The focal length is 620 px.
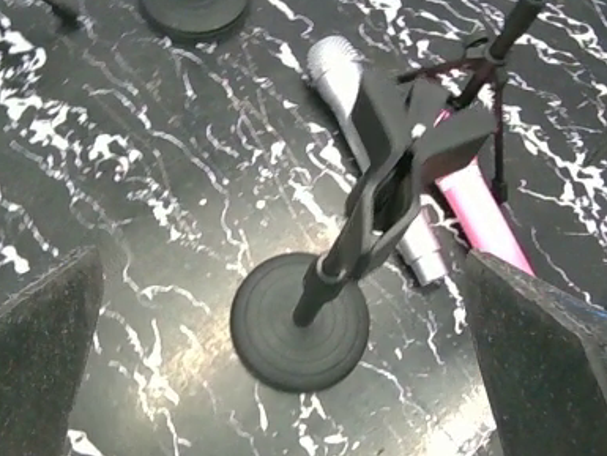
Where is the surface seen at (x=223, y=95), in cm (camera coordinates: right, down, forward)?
(-7.4, -12.2, 56.0)

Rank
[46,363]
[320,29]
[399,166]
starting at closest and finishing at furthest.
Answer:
[46,363], [399,166], [320,29]

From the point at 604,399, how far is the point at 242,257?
43.3 cm

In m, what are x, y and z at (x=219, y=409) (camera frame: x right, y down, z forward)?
(-0.063, 0.134, 0.467)

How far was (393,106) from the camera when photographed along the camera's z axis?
214 mm

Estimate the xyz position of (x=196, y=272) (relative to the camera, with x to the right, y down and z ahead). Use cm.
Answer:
(-8.7, 3.5, 50.0)

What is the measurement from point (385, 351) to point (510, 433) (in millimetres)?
380

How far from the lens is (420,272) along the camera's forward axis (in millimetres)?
506

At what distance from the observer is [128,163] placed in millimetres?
526

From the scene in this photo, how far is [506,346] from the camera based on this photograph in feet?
0.41

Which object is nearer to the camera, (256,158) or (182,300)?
(182,300)

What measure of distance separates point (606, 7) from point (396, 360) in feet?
1.50

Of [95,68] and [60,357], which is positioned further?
[95,68]

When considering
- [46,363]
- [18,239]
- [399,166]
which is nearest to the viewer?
[46,363]

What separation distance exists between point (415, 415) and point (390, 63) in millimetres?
323

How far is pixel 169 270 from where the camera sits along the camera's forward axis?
49.8 cm

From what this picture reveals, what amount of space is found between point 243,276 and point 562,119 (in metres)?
0.35

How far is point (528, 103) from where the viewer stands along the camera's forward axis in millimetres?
601

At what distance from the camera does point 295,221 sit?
1.727 feet

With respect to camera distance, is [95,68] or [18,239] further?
[95,68]

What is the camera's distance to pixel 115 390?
18.18 inches

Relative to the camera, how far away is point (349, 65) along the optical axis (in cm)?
53.7

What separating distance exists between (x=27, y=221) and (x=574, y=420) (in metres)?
0.48
